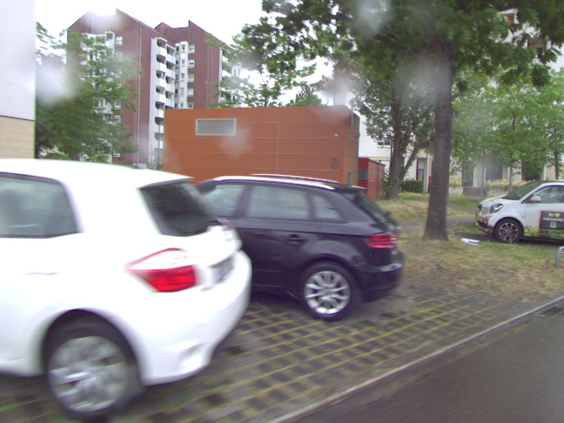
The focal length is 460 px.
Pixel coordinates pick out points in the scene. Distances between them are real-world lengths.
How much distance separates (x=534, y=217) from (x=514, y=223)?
0.45m

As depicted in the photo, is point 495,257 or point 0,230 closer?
point 0,230

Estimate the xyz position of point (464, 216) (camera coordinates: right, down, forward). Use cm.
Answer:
(653, 16, 1650)

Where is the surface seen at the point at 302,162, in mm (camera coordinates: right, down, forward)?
(736, -1726, 16671)

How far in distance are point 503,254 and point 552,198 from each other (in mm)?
3906

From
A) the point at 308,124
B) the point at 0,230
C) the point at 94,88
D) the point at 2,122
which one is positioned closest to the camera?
the point at 0,230

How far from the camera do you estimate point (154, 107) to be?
258ft

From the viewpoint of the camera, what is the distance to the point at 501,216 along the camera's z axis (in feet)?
36.3

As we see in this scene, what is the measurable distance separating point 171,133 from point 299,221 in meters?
14.5

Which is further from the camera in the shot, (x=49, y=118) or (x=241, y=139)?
(x=49, y=118)

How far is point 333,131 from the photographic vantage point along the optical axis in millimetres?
16220

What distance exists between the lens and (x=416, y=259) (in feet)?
24.8

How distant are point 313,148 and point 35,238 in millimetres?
14055

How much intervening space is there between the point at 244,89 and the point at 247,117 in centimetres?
359

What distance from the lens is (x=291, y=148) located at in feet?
55.0

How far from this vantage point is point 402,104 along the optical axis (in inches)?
659

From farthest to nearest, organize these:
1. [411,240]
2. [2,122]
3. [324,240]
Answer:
[2,122] > [411,240] > [324,240]

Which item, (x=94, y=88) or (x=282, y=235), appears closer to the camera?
(x=282, y=235)

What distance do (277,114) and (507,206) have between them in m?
8.67

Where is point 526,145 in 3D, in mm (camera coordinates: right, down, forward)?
(11688, -3070, 21848)

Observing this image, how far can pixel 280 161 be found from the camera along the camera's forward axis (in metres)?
16.9

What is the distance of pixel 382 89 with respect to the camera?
675 inches

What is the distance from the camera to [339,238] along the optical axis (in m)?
4.85
